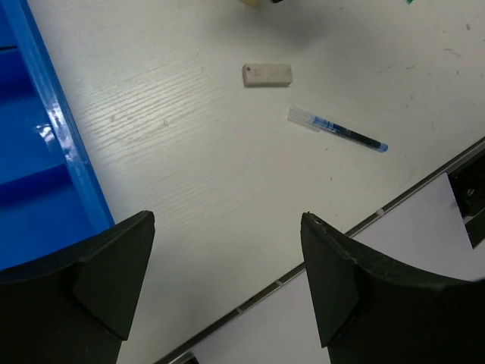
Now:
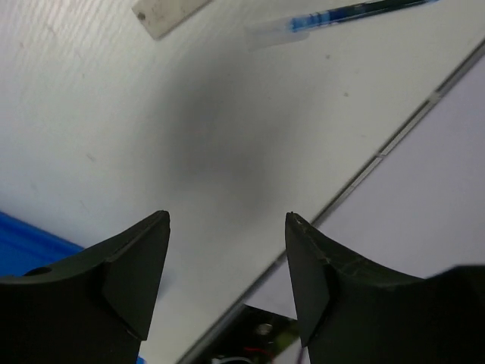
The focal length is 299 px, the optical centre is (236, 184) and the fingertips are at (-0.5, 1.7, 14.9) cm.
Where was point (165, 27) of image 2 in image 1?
[255, 81]
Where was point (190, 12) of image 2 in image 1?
[271, 81]
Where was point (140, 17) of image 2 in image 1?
[247, 68]
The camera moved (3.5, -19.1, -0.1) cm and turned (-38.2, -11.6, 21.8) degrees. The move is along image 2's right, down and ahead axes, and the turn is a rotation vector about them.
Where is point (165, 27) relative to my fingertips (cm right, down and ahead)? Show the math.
Same point in image 1: (255, 81)
Lens distortion: small
Without the rotation = (255, 81) rotated by (38.2, 11.6, -21.8) degrees = (225, -300)
Disparity in y = -300 − 27 = -327 px
Pixels from centre = -300 − 184 = -484 px
Depth = (focal length × move down − pixels from centre × move ahead) ÷ disparity = (299 × (-19.1) − (-484) × (-0.1)) ÷ (-327) = (-5710.9 − 48.4) ÷ (-327) = -5759.3 ÷ (-327) = 17.6 cm
Right of the camera ≈ -4.3 cm
Down from the camera ≈ -9.4 cm
Offset = (right, down, depth) − fingertips = (-4.3, -9.4, 17.6) − (-0.5, 1.7, 14.9) = (-3.8, -11.1, 2.7) cm
Is that point where the fingertips would close? no
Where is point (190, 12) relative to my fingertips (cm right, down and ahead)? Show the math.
Same point in image 1: (271, 81)
Lens distortion: small
Without the rotation = (271, 81) rotated by (38.2, 11.6, -21.8) degrees = (252, -323)
Disparity in y = -323 − 12 = -335 px
Pixels from centre = -323 − 184 = -507 px
Depth = (focal length × move down − pixels from centre × move ahead) ÷ disparity = (299 × (-19.1) − (-507) × (-0.1)) ÷ (-335) = (-5710.9 − 50.7) ÷ (-335) = -5761.6 ÷ (-335) = 17.2 cm
Right of the camera = (x − centre x) × depth ÷ focal length = (190 − 236) × 17.2 ÷ 299 = -2.6 cm
Down from the camera = (y − centre y) × depth ÷ focal length = (12 − 184) × 17.2 ÷ 299 = -9.9 cm
Offset = (right, down, depth) − fingertips = (-2.6, -9.9, 17.2) − (-0.5, 1.7, 14.9) = (-2.1, -11.6, 2.3) cm
Is that point where the fingertips would close? no
